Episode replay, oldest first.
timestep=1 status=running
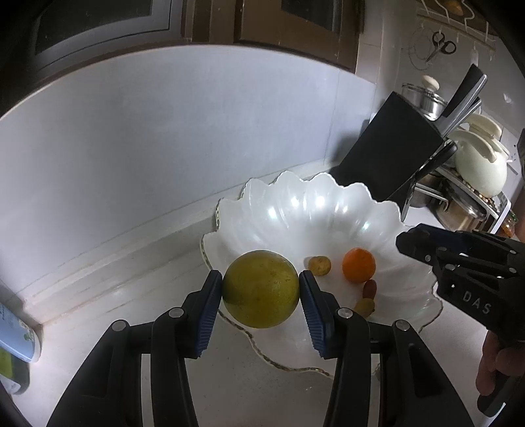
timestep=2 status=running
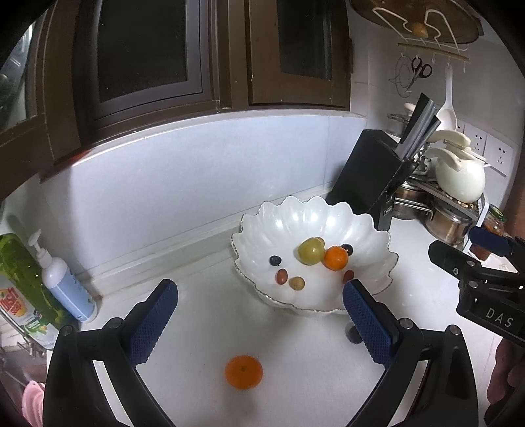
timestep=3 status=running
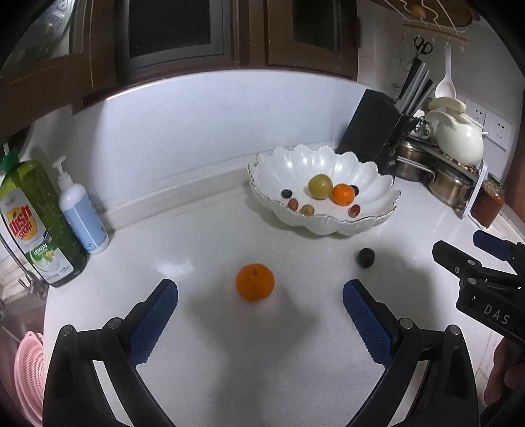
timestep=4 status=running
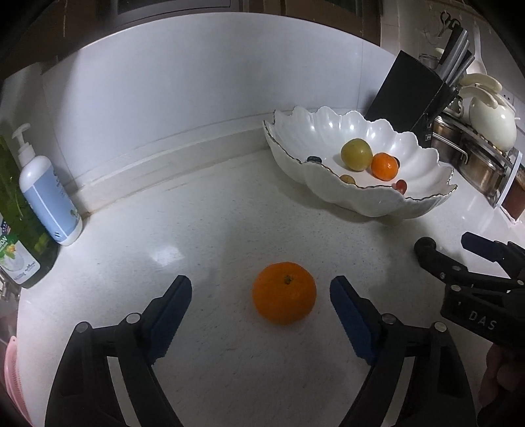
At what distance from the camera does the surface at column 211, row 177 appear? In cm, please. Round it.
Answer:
28 cm.
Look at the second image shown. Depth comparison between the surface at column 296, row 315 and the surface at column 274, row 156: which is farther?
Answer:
The surface at column 274, row 156.
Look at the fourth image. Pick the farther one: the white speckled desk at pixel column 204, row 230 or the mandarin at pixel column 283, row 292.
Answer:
The white speckled desk.
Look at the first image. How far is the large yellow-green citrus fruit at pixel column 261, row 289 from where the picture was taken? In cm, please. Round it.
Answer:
10 cm.
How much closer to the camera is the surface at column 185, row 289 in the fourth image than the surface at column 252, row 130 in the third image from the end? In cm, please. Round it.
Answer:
24 cm.
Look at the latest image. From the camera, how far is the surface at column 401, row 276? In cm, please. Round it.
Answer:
16 cm.
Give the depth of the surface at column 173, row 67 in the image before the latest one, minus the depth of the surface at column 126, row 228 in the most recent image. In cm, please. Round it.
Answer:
12 cm.
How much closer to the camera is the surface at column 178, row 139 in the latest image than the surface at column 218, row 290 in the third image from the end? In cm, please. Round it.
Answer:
6 cm.
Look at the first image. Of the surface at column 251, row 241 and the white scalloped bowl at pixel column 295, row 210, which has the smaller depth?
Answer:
The surface at column 251, row 241.
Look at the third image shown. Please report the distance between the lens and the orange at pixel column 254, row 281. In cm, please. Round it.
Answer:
22 cm.
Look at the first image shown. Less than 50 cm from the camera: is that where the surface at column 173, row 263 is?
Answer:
Yes.
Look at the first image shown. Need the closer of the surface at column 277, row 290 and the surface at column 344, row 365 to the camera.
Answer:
The surface at column 344, row 365.
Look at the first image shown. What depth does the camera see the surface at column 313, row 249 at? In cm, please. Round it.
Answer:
27 cm.
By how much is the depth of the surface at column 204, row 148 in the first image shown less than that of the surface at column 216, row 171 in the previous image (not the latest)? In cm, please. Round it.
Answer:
19 cm.
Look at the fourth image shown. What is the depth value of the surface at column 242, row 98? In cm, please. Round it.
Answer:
28 cm.
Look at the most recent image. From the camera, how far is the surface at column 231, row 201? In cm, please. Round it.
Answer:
24 cm.
